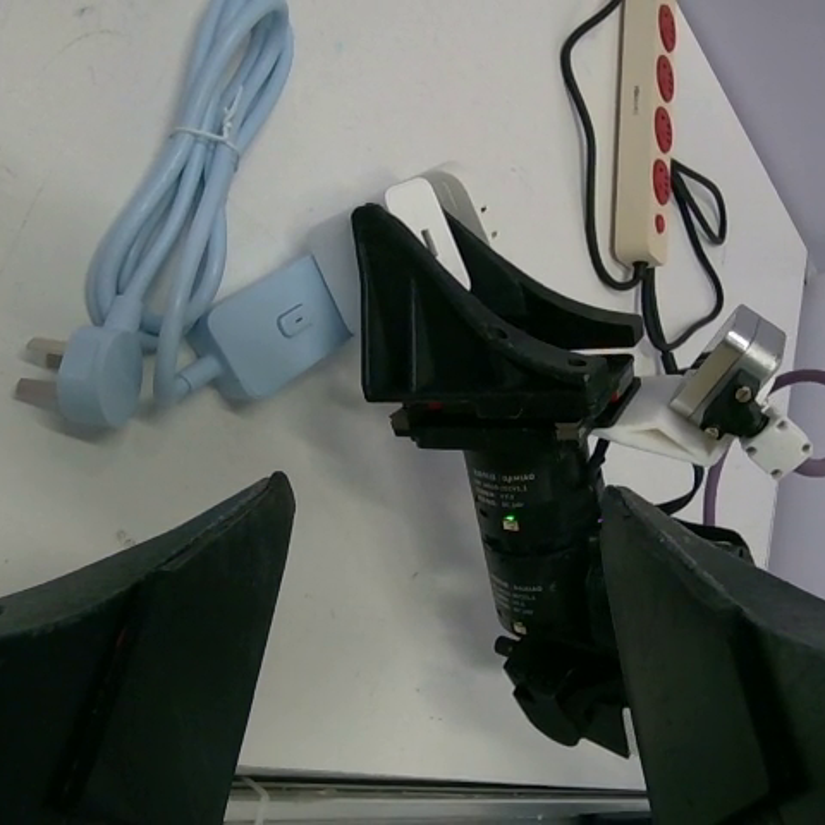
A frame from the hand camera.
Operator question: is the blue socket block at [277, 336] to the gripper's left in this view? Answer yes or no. yes
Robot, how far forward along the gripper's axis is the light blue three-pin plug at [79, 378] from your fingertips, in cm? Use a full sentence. The approach-axis offset between the TCP and the light blue three-pin plug at [79, 378] is 7.8 centimeters.
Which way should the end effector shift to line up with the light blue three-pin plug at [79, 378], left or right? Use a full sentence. Compared with the jaws, the light blue three-pin plug at [79, 378] is off to the left.
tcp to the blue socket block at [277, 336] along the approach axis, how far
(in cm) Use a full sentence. Along where the gripper points, the separation between its tips and the blue socket block at [277, 336] is 13.4 centimeters.
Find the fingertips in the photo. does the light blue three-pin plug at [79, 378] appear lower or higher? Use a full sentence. The light blue three-pin plug at [79, 378] is higher in the photo.
